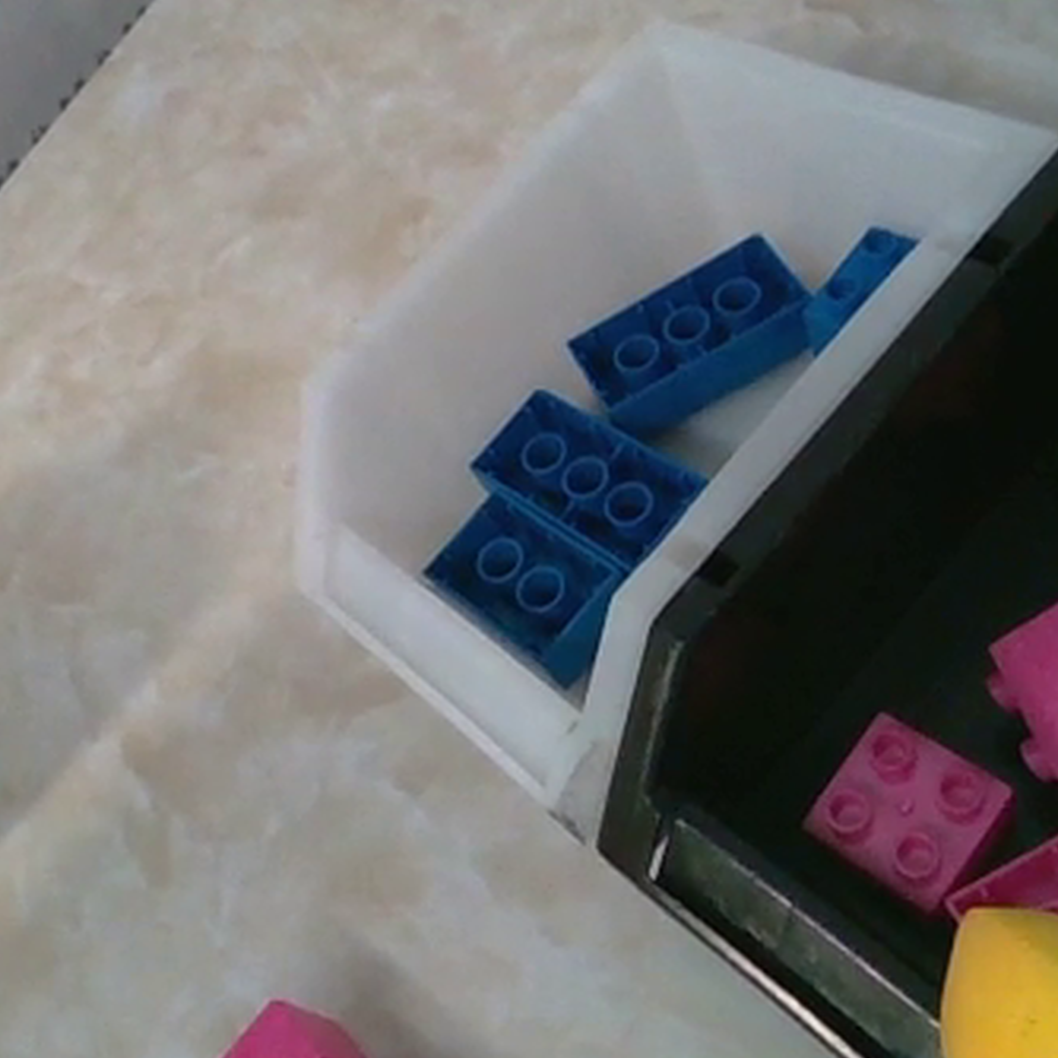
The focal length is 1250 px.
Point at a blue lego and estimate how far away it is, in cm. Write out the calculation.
Pixel: (720, 324)
Endpoints: (600, 395), (798, 281)
Apparent span = √((798 - 600)² + (395 - 281)²) = 228 px
Real span ≈ 6.3 cm
Depth = focal length × real span / apparent span = 1250 × 6.3 / 228 = 34.5 cm
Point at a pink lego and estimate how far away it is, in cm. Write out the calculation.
Pixel: (910, 809)
Endpoints: (871, 872), (951, 754)
Apparent span = √((951 - 871)² + (872 - 754)²) = 143 px
Real span ≈ 3.1 cm
Depth = focal length × real span / apparent span = 1250 × 3.1 / 143 = 27.1 cm
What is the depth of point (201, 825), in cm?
36.1
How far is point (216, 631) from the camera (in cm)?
39.7
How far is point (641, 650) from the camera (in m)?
0.25
